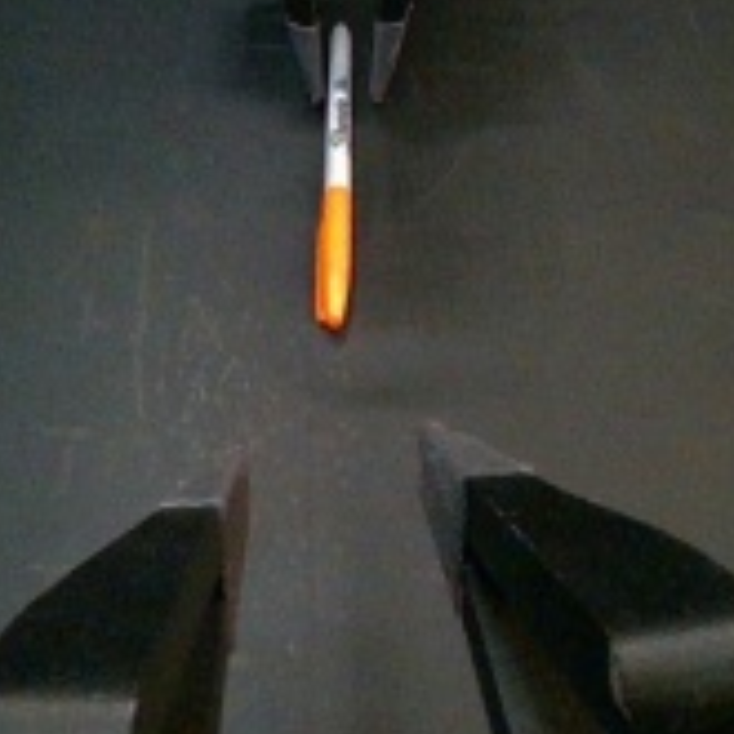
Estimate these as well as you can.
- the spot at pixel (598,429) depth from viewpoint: 11 inches.
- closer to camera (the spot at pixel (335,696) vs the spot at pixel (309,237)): The spot at pixel (335,696).
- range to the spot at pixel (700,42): 15 inches.
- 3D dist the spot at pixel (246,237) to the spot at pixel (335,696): 6 inches.
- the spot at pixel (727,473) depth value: 11 inches.
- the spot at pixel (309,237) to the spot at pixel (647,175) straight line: 6 inches.
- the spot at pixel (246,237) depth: 12 inches.
